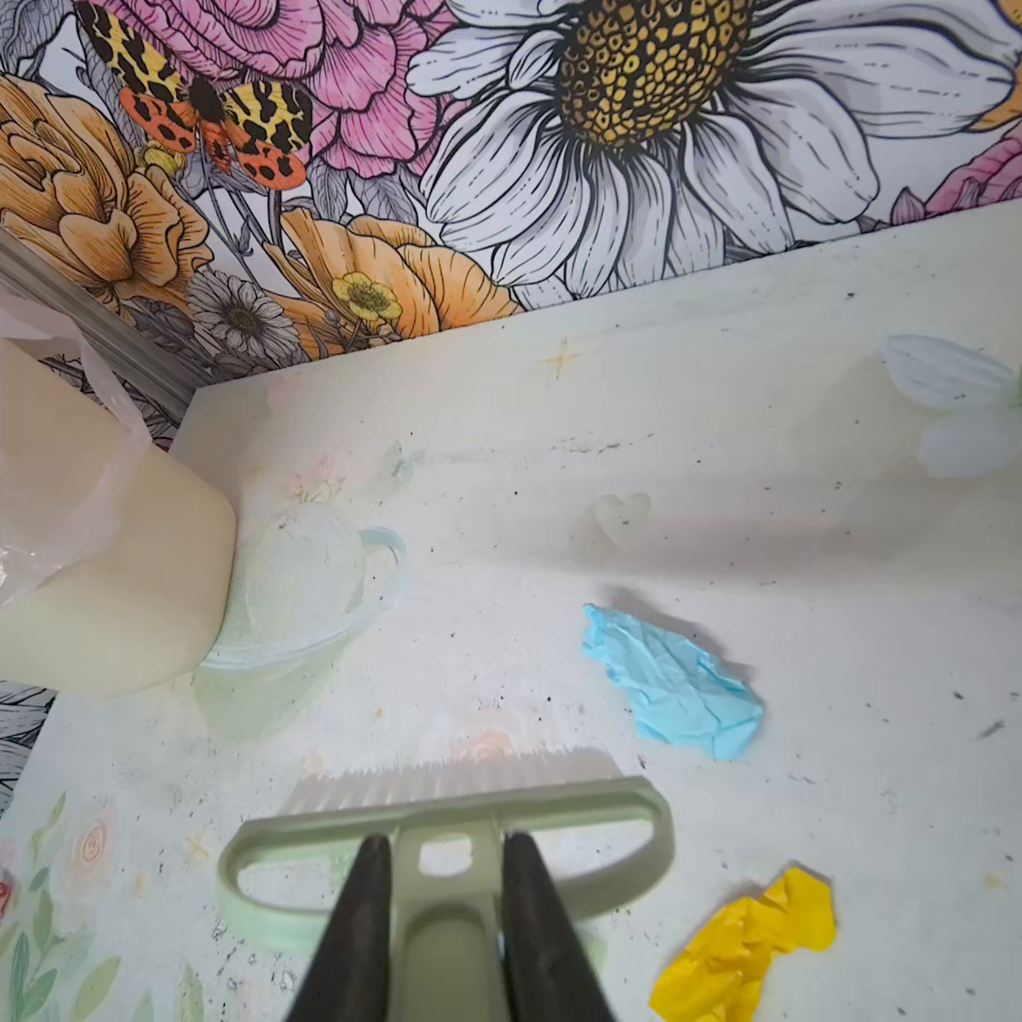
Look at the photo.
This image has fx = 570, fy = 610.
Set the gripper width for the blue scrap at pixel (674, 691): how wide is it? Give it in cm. I'd put it at 5.0 centimeters.
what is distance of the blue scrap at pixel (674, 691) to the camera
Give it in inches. Roughly 10.7 inches from the viewpoint.
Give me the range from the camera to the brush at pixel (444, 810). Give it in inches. Close to 3.9 inches.
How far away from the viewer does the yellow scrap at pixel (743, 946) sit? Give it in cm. About 23.0 centimeters from the camera.
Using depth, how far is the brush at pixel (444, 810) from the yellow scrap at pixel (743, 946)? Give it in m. Best guess: 0.208 meters.
